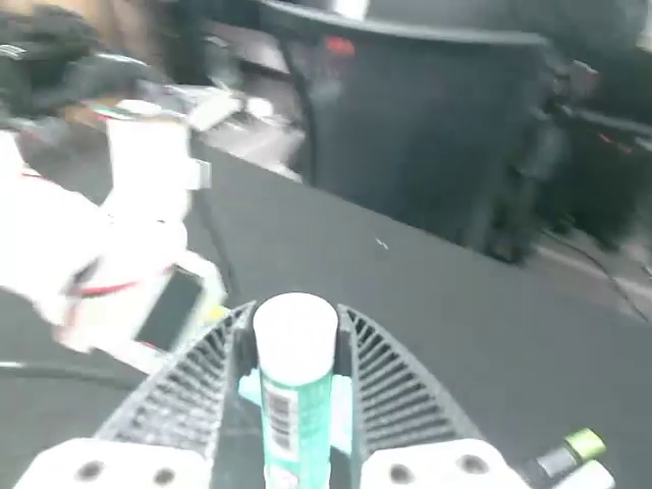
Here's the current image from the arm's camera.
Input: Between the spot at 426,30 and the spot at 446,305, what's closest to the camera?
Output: The spot at 446,305
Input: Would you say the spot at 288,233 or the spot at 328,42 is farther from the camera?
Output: The spot at 328,42
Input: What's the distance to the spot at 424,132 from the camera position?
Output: 27 inches
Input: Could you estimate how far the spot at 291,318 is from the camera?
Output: 5 inches
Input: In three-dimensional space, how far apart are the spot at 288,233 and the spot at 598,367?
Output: 14 inches
